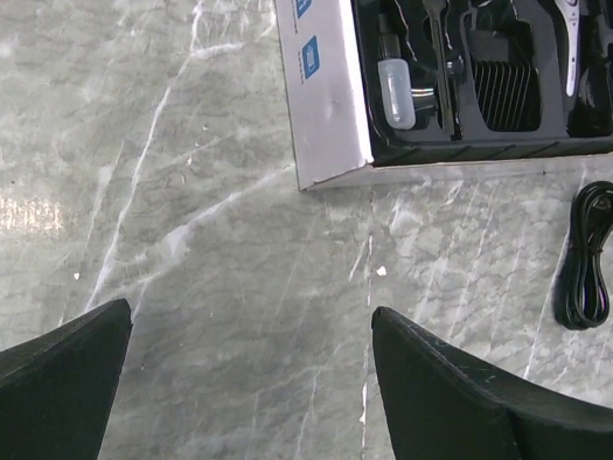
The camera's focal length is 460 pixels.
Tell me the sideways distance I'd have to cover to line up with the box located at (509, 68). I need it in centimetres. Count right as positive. 14
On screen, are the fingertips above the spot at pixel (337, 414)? yes
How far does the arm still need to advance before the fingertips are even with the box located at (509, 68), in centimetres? 16
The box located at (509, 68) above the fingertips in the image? yes
